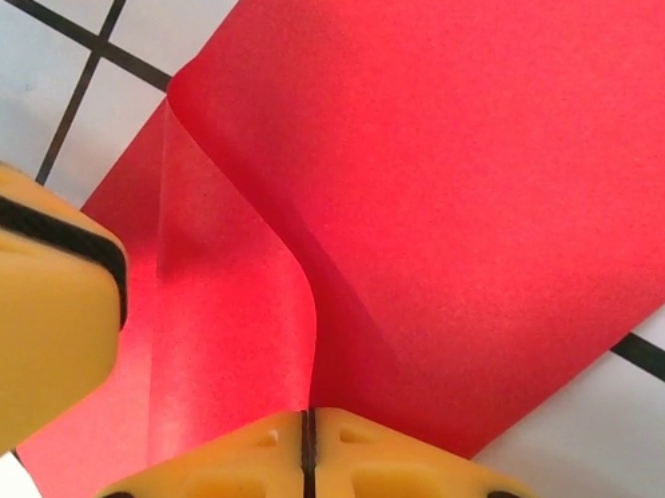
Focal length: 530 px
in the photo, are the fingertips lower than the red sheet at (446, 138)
yes
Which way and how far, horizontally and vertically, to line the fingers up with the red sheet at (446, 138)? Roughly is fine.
2 centimeters right / 5 centimeters up
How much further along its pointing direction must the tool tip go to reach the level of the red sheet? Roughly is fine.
2 centimeters
